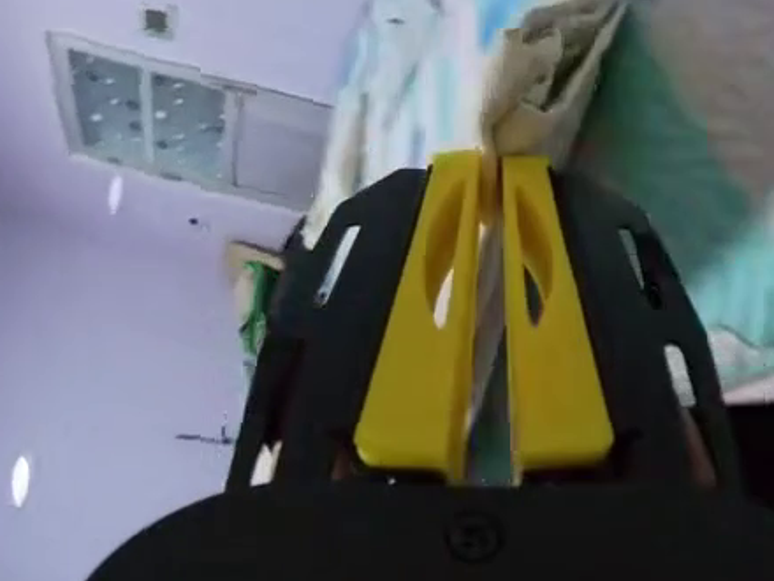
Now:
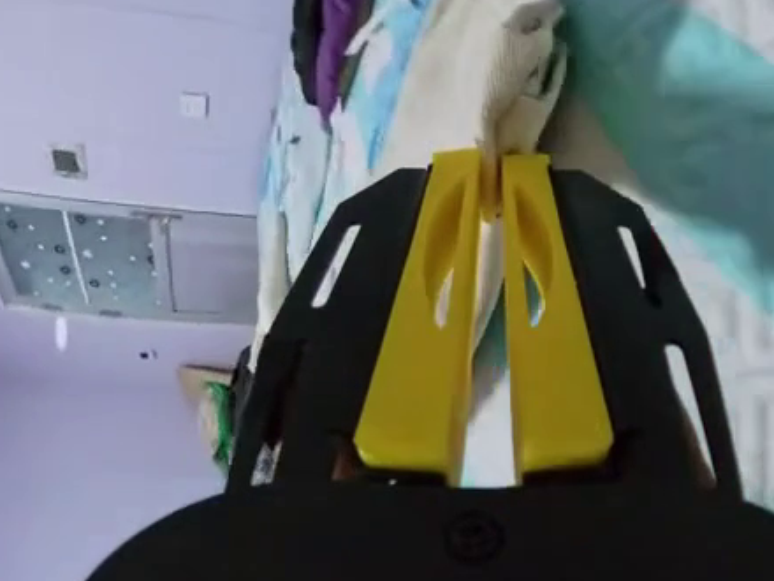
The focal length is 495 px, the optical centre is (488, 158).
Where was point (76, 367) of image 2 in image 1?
[126, 225]
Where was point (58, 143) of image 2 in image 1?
[151, 3]
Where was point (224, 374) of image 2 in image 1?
[269, 254]
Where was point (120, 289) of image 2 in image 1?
[185, 154]
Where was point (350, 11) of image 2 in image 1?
out of view
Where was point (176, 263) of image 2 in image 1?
[244, 137]
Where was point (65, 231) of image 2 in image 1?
[142, 89]
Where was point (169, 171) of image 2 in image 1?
[255, 47]
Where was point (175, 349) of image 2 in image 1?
[226, 222]
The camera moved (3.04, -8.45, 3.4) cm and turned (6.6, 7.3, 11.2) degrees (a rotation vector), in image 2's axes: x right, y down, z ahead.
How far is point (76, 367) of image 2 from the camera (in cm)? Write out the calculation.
Match in image 1: (126, 225)
Lens distortion: too large to triangulate
Estimated depth ≈ 233.9 cm
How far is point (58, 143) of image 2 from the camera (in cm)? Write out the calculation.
Match in image 1: (151, 3)
Lens distortion: too large to triangulate
Estimated depth ≈ 155.0 cm
